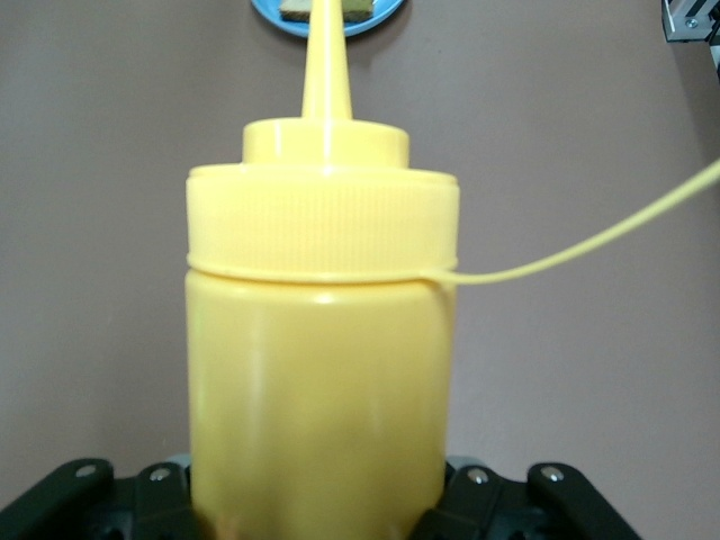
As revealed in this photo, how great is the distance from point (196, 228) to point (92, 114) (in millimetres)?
518

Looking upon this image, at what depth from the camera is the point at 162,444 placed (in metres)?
0.372

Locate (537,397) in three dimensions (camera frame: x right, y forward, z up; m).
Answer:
(0.147, 0.365, -0.106)

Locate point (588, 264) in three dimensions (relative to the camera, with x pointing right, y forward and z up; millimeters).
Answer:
(208, 398, 6)

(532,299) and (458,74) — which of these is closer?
(532,299)

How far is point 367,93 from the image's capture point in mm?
473

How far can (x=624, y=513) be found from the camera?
13.19 inches

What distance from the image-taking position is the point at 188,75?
19.52 inches

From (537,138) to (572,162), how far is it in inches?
1.66

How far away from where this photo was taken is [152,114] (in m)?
0.482

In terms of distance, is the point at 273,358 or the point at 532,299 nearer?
the point at 273,358

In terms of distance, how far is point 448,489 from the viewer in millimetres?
105

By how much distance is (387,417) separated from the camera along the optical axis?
0.078 m

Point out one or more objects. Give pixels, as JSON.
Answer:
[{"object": "blue plate", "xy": [384, 10]}]

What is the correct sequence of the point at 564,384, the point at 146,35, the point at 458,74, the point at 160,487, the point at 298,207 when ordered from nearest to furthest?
the point at 298,207 < the point at 160,487 < the point at 564,384 < the point at 458,74 < the point at 146,35

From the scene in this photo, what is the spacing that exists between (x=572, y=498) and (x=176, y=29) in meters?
0.608

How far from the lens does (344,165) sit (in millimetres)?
79

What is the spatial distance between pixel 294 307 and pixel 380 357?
0.056ft
